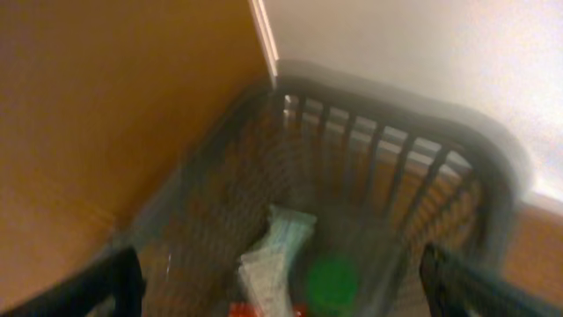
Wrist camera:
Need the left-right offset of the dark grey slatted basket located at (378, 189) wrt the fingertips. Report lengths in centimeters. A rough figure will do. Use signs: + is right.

15

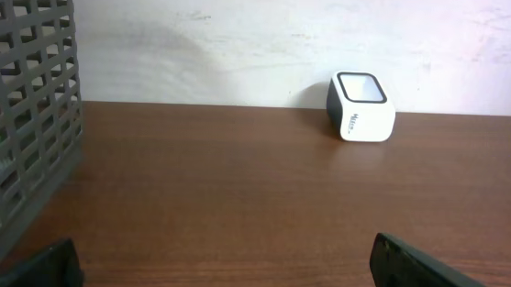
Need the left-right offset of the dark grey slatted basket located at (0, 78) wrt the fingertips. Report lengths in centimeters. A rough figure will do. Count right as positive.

-17

